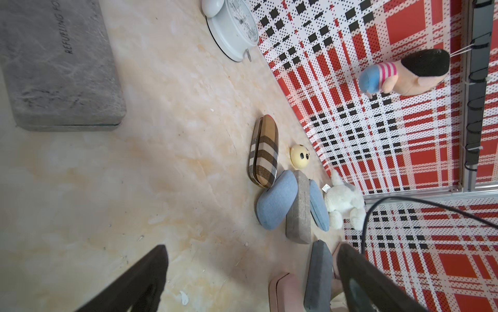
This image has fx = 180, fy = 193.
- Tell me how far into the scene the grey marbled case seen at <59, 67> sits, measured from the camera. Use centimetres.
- 13.3 centimetres
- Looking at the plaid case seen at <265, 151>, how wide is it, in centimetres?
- 5.6 centimetres
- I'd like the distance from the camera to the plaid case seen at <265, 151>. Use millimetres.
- 335 millimetres
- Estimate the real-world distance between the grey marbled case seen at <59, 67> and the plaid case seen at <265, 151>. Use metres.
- 0.272 metres
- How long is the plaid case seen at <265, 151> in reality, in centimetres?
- 15.0 centimetres
